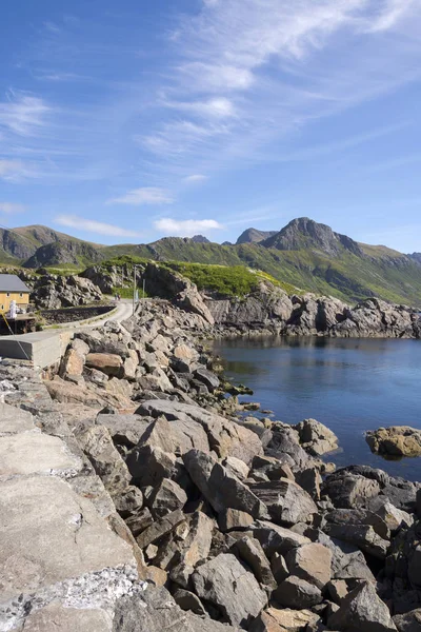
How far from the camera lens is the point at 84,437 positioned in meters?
11.1

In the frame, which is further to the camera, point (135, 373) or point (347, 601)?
point (135, 373)

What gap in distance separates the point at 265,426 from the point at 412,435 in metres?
10.5

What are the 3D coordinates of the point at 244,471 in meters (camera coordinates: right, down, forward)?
(1.36, 6.19, 18.61)

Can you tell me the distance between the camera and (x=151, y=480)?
13023 mm

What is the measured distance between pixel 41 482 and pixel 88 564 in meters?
2.34

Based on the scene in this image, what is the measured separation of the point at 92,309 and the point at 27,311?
451 inches

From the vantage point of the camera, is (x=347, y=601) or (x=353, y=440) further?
(x=353, y=440)

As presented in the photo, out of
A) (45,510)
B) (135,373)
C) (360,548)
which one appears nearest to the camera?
(45,510)

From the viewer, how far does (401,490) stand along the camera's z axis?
22.5m

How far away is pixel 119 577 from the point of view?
572 cm

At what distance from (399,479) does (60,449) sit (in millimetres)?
21059

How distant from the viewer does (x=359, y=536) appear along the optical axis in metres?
15.0

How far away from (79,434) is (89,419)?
3225 millimetres

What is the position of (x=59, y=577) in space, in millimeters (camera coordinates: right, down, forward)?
(-1805, 3126, 5582)

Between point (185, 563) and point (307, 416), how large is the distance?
32.8 m

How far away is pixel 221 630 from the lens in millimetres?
6043

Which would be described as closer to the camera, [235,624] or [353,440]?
[235,624]

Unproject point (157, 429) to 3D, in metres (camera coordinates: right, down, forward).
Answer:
(-1.75, 3.73, 15.40)

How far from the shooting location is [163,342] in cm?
5809

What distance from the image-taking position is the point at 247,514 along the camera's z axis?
13.2 meters

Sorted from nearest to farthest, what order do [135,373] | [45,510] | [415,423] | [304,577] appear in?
[45,510] < [304,577] < [135,373] < [415,423]

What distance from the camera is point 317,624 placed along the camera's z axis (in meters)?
10.3
